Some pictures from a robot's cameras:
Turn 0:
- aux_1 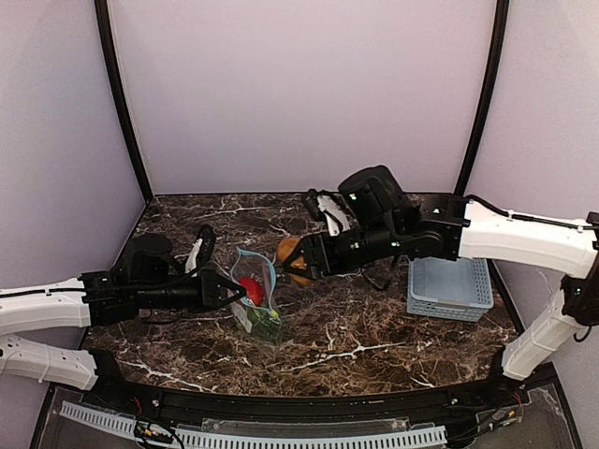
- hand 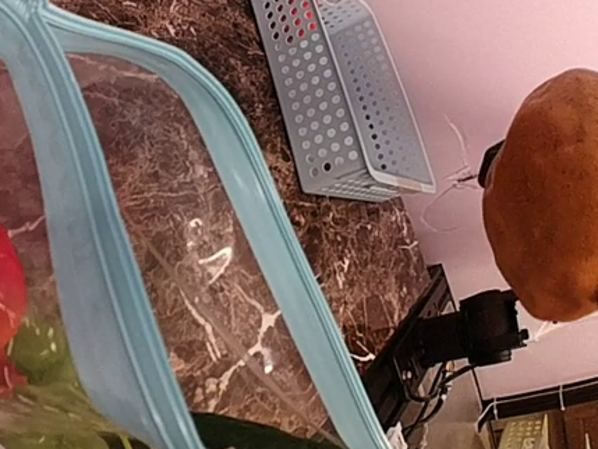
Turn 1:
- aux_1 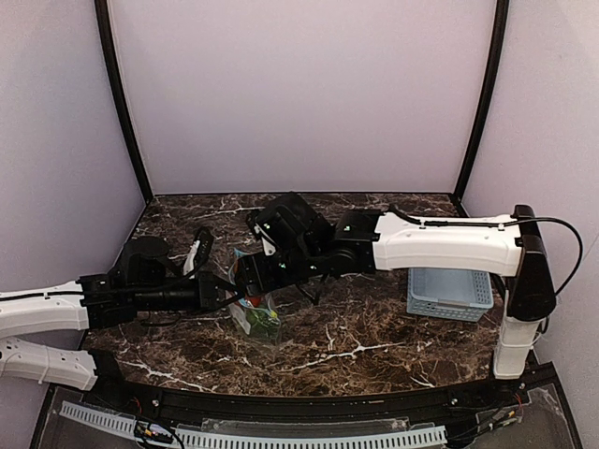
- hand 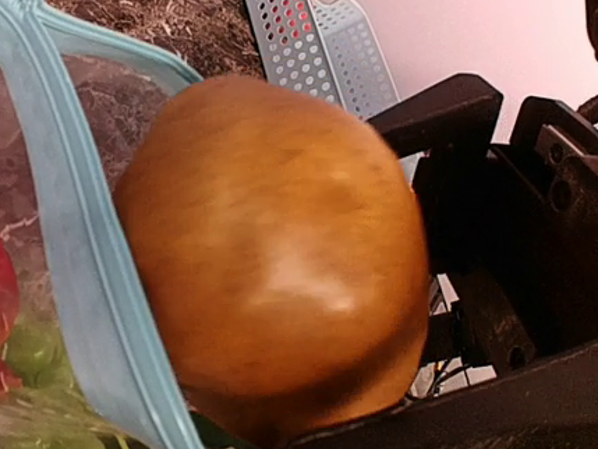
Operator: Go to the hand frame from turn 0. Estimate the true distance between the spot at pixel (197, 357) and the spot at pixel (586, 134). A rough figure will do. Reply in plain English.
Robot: That's roughly 275 mm.
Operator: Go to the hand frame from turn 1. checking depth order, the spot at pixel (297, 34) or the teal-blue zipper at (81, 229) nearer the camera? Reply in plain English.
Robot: The teal-blue zipper at (81, 229), it seems.
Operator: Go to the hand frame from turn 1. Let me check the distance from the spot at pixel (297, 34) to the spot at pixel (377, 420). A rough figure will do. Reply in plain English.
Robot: Roughly 472 mm.
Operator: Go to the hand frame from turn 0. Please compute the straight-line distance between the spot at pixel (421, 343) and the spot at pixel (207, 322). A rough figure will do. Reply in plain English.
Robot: I get 355 mm.
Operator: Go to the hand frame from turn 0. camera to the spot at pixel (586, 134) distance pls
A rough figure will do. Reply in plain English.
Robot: Roughly 96 mm.
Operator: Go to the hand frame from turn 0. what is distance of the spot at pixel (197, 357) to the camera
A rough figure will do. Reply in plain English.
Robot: The depth is 309 mm.
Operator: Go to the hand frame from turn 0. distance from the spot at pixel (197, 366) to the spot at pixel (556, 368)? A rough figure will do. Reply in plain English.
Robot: Close to 697 mm.
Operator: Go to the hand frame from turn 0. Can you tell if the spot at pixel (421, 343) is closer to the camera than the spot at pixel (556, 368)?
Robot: yep
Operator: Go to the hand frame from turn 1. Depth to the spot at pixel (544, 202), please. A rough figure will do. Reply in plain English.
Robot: 117 mm or so.
